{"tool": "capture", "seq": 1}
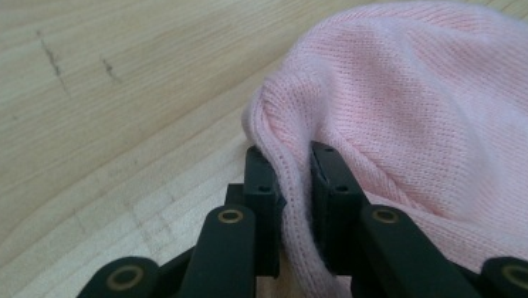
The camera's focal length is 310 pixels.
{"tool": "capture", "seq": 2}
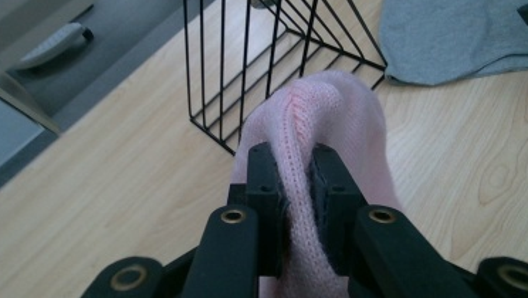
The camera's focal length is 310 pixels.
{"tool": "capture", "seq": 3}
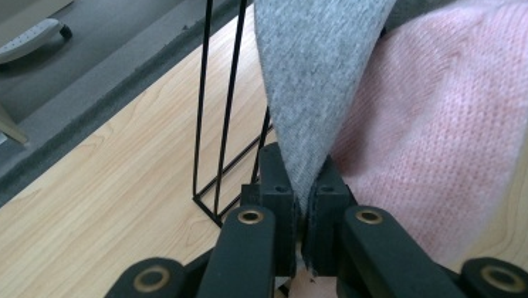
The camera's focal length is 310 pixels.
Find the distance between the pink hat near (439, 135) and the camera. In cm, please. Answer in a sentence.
The camera's distance to the pink hat near (439, 135) comes out to 7.7 cm.

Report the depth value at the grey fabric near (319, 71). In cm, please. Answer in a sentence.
From the viewpoint of this photo, the grey fabric near (319, 71) is 7.9 cm away.

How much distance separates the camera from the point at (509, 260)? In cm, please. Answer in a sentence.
The camera is separated from the point at (509, 260) by 21.9 cm.

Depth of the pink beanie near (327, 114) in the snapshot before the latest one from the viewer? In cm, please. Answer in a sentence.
The pink beanie near (327, 114) in the snapshot before the latest one lies at roughly 11.4 cm from the camera.

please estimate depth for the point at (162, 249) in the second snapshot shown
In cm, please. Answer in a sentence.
Measured from the camera, the point at (162, 249) in the second snapshot shown is 31.3 cm away.

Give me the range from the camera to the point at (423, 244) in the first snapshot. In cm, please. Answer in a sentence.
From the lens, the point at (423, 244) in the first snapshot is about 6.2 cm away.

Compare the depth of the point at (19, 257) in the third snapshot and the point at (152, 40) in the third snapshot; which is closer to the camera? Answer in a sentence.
Out of the point at (19, 257) in the third snapshot and the point at (152, 40) in the third snapshot, closest to the camera is the point at (19, 257) in the third snapshot.

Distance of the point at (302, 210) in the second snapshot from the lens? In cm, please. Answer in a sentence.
The camera sees the point at (302, 210) in the second snapshot at a depth of 8.8 cm.

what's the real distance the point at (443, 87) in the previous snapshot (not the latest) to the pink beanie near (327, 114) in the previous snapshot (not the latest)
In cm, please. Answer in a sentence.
distance from the point at (443, 87) in the previous snapshot (not the latest) to the pink beanie near (327, 114) in the previous snapshot (not the latest) is roughly 27.7 cm

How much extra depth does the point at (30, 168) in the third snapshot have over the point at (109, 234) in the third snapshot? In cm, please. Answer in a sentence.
Along the optical axis, the point at (30, 168) in the third snapshot lies beyond the point at (109, 234) in the third snapshot by 82.8 cm.

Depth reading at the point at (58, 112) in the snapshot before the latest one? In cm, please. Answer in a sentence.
The point at (58, 112) in the snapshot before the latest one is at a depth of 140.4 cm.

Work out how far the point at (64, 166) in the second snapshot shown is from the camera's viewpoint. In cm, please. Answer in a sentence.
The camera sees the point at (64, 166) in the second snapshot shown at a depth of 40.6 cm.

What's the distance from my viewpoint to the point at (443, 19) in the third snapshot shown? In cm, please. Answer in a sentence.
From the lens, the point at (443, 19) in the third snapshot shown is about 8.9 cm away.

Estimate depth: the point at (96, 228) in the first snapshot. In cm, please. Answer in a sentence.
Measured from the camera, the point at (96, 228) in the first snapshot is 11.9 cm away.

